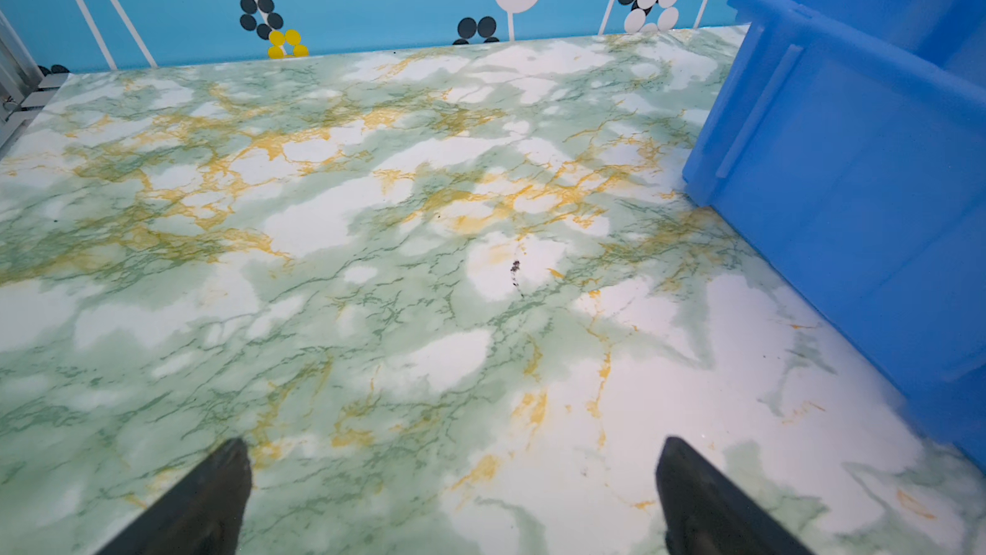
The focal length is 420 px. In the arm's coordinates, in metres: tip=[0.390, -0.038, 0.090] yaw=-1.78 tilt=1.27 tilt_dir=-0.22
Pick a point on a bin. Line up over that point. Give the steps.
Bin: pixel (861, 183)
Where the gripper would land: (432, 547)
Error right in the picture ~ 0.187 m
Error up in the picture ~ 0.110 m
Picture right, in the arm's axes = (cos(yaw), sin(yaw)) = (cos(-1.78), sin(-1.78)) = (-0.208, -0.978)
Picture up, in the arm's axes = (-sin(yaw), cos(yaw)) = (0.978, -0.208)
Move = error right * picture right + error up * picture up = 0.187 * (-0.208, -0.978) + 0.110 * (0.978, -0.208) = (0.069, -0.206) m
Target = tip + move = (0.390, -0.038) + (0.069, -0.206) = (0.459, -0.244) m
Distance to move = sqrt(0.069**2 + (-0.206)**2) = 0.217 m
Lined up before the move (within 0.02 m)? 0.217 >= 0.02, so no
